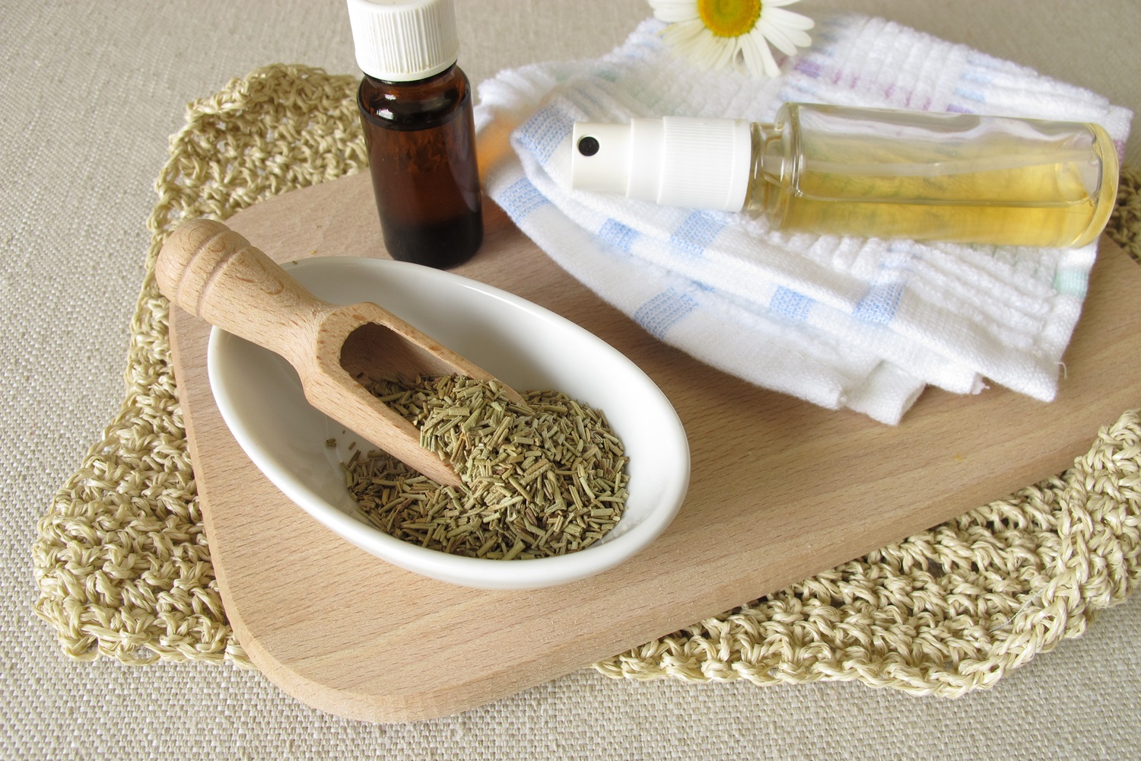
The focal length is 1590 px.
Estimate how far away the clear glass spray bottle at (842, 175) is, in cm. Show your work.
Edges: (571, 151), (1117, 189)
Real size ≈ 10.6 cm
Size in the image = sqrt((1117 - 571)^2 + (189 - 151)^2) = 547 px
Distance from the camera = focal length * real size / size in the image = 1590 * 10.6 / 547 = 30.8 cm
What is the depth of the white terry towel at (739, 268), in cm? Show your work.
Edges: (479, 91), (1089, 277)
Real size ≈ 12.5 cm
Size in the image = sqrt((1089 - 479)^2 + (277 - 91)^2) = 638 px
Distance from the camera = focal length * real size / size in the image = 1590 * 12.5 / 638 = 31.2 cm
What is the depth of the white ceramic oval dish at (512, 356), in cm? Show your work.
Edges: (209, 335), (676, 514)
Real size ≈ 9.0 cm
Size in the image = sqrt((676 - 209)^2 + (514 - 335)^2) = 500 px
Distance from the camera = focal length * real size / size in the image = 1590 * 9.0 / 500 = 28.6 cm
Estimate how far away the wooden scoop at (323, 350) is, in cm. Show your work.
Edges: (159, 288), (457, 475)
Real size ≈ 6.2 cm
Size in the image = sqrt((457 - 159)^2 + (475 - 288)^2) = 352 px
Distance from the camera = focal length * real size / size in the image = 1590 * 6.2 / 352 = 28.0 cm
